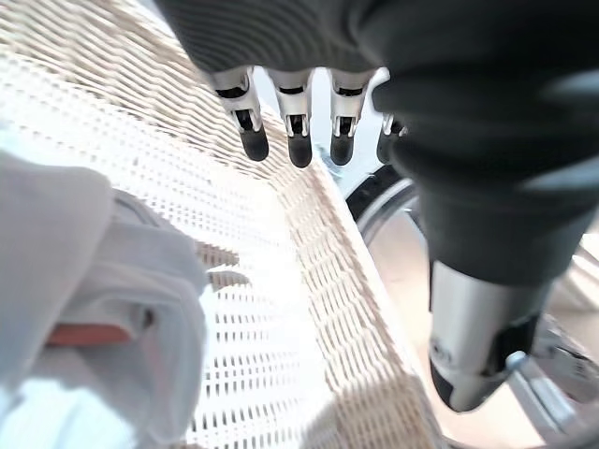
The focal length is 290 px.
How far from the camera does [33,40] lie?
0.682 ft

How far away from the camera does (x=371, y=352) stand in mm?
248

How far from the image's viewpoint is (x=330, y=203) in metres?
0.321

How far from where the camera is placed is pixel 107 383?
5.26 inches

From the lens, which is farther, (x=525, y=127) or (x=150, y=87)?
(x=150, y=87)

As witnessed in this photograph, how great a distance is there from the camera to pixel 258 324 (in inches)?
9.80

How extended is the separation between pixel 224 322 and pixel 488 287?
0.195 metres

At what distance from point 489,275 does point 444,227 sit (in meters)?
0.016

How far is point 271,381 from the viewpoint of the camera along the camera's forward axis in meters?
0.228

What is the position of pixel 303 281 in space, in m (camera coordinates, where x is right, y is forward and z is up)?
(-0.002, 0.317, -0.043)

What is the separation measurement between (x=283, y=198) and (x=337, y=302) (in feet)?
0.502

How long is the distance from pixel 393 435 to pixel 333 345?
0.082 m

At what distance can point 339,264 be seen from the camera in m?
0.295

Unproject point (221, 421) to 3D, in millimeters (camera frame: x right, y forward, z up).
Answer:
(-53, 186, -114)

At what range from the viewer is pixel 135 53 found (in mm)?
236

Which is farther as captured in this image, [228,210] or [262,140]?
[228,210]

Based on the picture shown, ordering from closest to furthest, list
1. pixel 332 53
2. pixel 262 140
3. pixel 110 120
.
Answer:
1. pixel 332 53
2. pixel 262 140
3. pixel 110 120

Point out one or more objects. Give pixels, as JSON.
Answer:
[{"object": "white garment", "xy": [104, 308]}]
